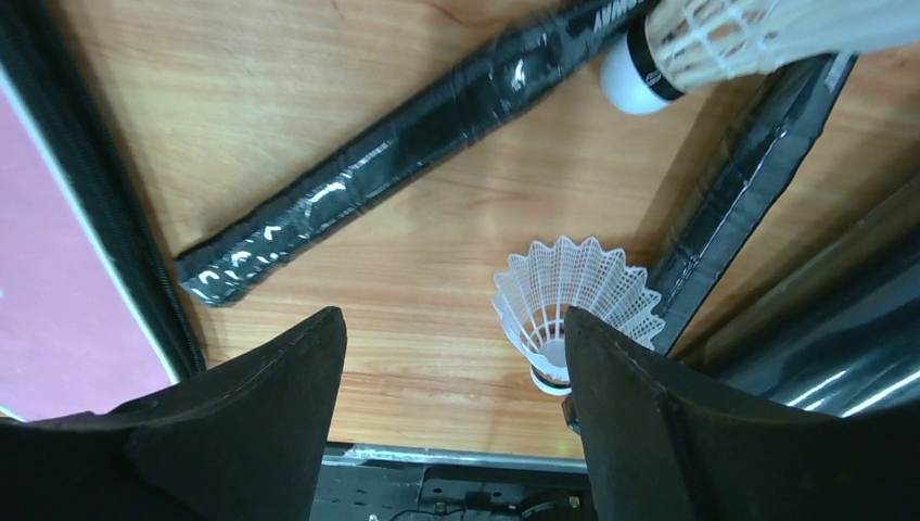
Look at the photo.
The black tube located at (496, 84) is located 2.9 in from the end effector's fingertips.
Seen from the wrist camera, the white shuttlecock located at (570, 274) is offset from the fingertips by 2.2 in right.
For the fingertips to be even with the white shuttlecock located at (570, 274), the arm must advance 1.6 in.
